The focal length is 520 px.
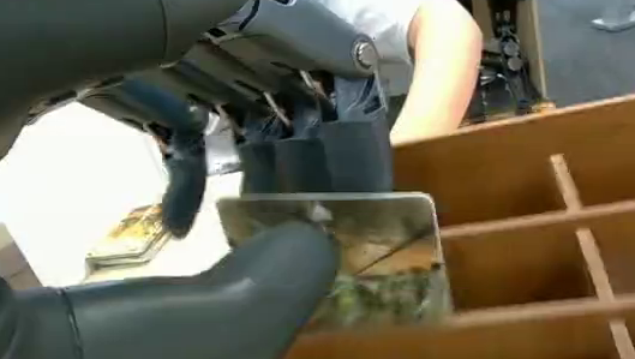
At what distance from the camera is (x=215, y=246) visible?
402 mm

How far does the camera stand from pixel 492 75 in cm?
178.0

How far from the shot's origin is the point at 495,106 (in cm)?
176.4

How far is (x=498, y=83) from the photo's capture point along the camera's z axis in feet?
5.90
